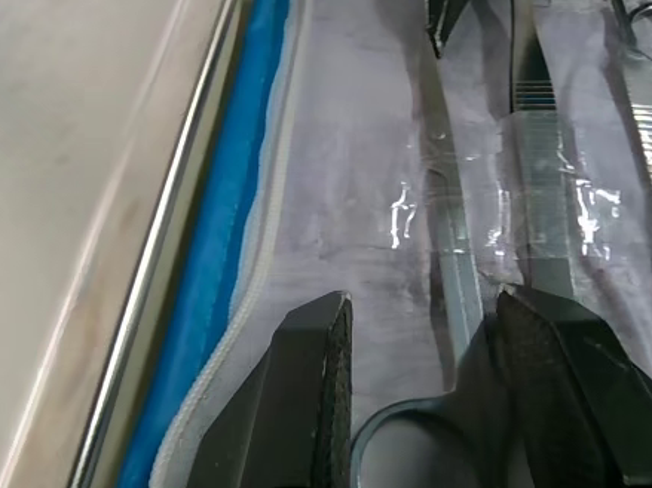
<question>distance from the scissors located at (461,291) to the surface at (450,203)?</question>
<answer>19 mm</answer>
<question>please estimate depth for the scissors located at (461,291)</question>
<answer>106 mm</answer>
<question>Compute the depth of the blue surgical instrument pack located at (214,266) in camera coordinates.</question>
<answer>108 mm</answer>
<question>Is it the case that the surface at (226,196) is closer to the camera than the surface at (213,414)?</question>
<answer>nope</answer>
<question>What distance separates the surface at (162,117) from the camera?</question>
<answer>115 mm</answer>
